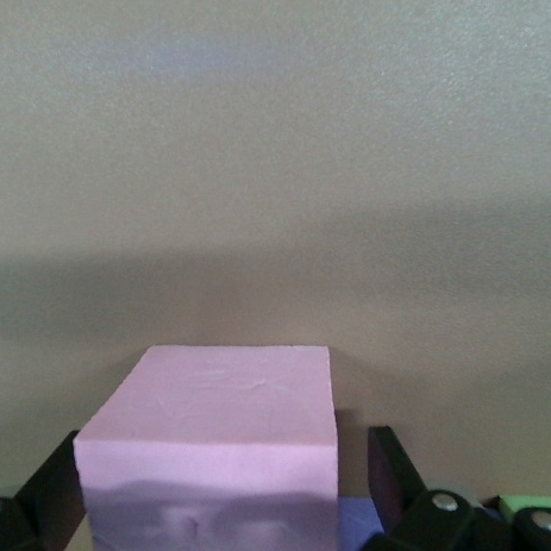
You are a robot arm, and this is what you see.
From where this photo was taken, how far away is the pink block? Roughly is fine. 11 centimetres
